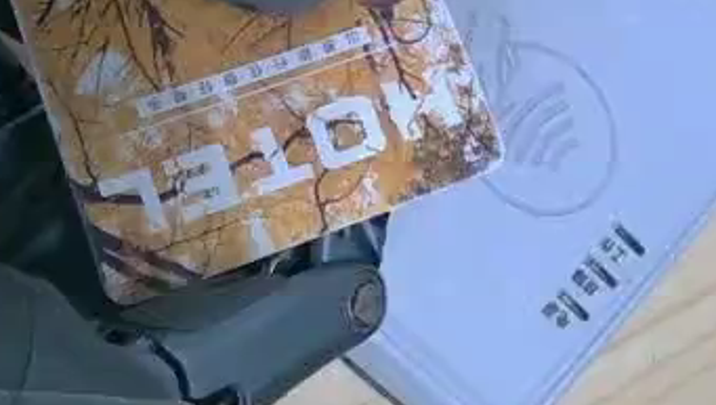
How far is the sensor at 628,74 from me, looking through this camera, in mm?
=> It's about 165 mm away.
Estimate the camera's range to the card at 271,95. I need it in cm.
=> I'd say 12 cm.
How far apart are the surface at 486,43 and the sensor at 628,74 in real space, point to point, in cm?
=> Somewhere around 3 cm.
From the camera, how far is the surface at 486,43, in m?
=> It's roughly 0.16 m from the lens.
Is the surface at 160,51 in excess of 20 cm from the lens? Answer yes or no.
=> no
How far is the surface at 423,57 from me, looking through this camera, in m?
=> Its depth is about 0.13 m.
